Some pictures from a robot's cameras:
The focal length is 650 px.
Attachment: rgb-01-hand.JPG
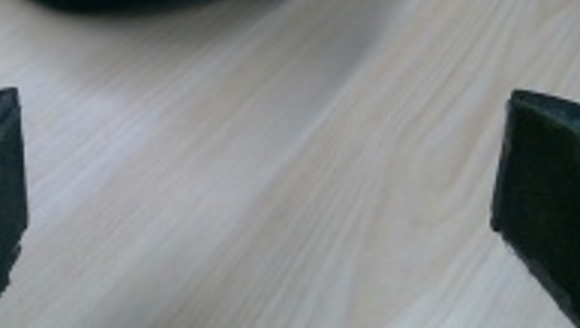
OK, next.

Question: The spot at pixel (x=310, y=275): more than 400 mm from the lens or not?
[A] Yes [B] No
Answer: [B]

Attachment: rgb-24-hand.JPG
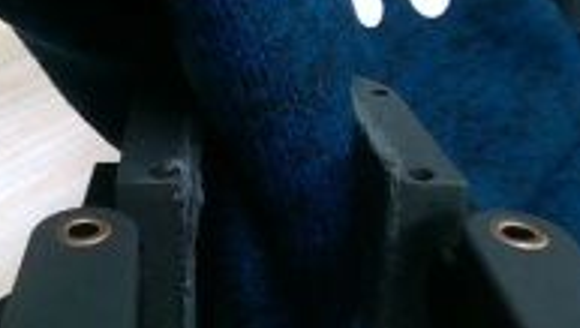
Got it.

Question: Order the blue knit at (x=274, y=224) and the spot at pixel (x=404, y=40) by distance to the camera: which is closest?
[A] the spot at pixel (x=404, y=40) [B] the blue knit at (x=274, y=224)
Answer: [B]

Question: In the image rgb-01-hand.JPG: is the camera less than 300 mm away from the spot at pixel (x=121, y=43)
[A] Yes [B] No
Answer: [A]

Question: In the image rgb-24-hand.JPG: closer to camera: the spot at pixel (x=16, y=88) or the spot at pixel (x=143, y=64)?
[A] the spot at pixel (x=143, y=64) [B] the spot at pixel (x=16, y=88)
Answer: [A]

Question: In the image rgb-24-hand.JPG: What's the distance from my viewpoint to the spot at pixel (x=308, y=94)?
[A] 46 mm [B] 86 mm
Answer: [B]

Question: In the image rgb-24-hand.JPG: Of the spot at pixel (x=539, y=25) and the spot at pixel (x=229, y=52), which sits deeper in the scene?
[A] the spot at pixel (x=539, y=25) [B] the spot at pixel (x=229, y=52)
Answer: [A]

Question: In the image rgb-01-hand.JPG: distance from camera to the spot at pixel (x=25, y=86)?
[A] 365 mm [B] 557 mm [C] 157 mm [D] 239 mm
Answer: [C]

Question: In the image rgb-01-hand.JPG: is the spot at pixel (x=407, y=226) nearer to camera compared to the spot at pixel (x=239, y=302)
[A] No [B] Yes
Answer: [A]

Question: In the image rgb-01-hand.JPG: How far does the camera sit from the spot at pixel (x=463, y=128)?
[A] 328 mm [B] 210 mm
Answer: [B]

